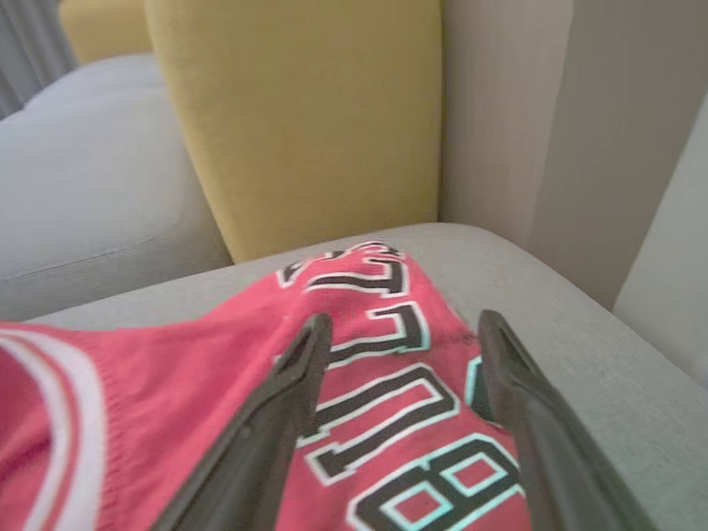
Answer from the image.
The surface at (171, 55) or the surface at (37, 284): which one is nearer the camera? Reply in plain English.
The surface at (171, 55) is closer to the camera.
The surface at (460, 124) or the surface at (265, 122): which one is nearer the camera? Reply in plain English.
The surface at (265, 122) is closer to the camera.
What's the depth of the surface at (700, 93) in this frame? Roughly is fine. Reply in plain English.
Its depth is about 36 centimetres.
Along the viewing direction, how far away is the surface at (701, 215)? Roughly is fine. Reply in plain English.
That's 39 centimetres.
